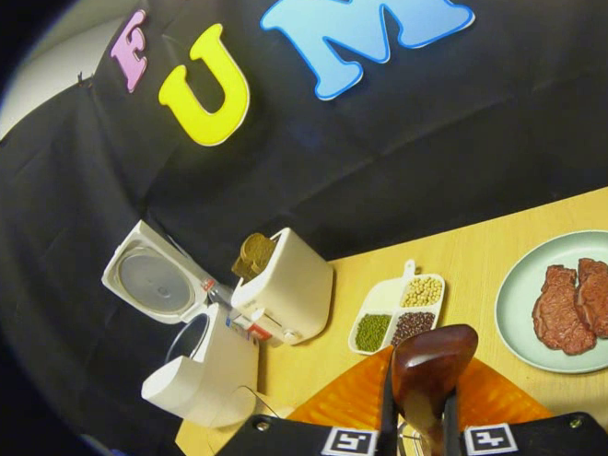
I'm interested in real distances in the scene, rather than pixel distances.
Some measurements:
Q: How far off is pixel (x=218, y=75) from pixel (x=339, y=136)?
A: approximately 36.7 cm
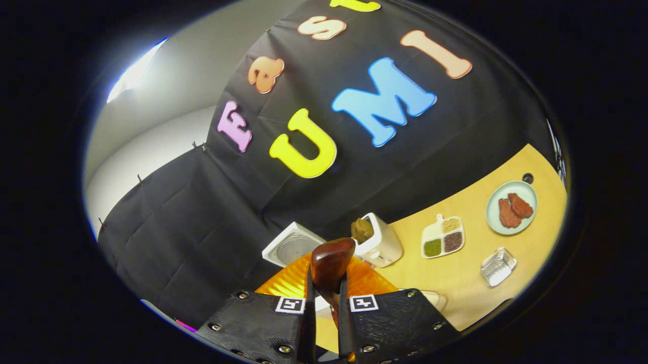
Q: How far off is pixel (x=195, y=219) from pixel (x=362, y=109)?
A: approximately 120.7 cm
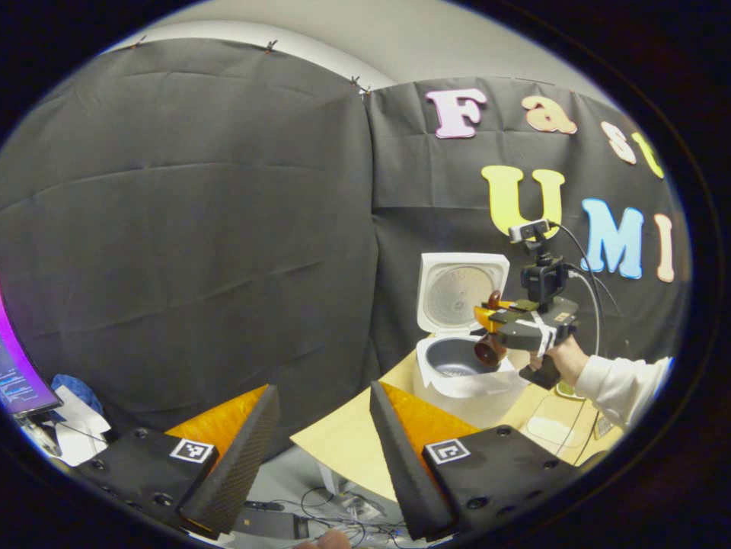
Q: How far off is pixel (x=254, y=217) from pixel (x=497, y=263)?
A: approximately 77.0 cm
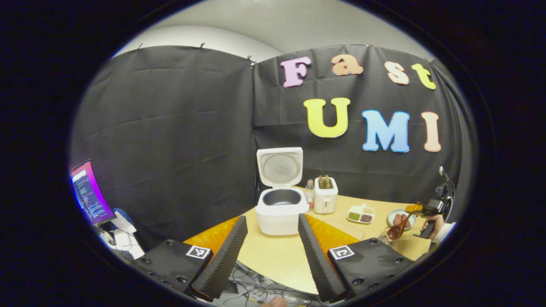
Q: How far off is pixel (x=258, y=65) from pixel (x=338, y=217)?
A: approximately 180.0 cm
